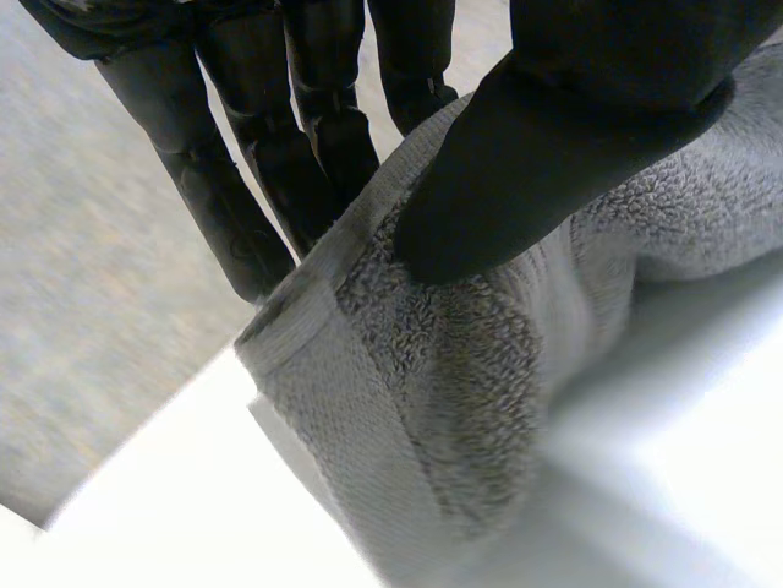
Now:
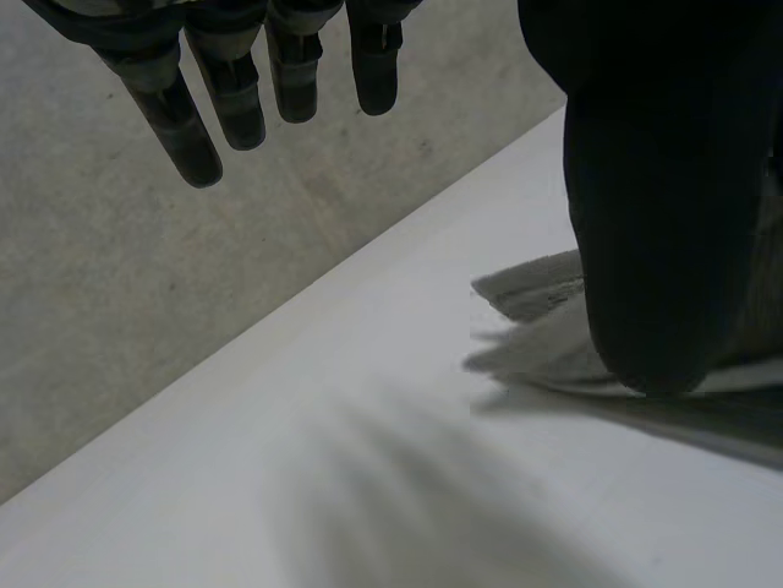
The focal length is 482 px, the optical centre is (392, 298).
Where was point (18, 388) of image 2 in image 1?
[87, 368]
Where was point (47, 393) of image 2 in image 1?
[113, 371]
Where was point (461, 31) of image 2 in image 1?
out of view
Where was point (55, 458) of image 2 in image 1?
[130, 430]
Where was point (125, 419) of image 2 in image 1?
[187, 387]
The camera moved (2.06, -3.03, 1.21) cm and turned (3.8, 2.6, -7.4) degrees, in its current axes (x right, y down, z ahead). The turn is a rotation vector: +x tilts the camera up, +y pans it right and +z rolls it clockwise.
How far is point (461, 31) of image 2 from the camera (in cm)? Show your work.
Match in image 1: out of view, so can't triangulate
Estimated depth ~ 75.6 cm
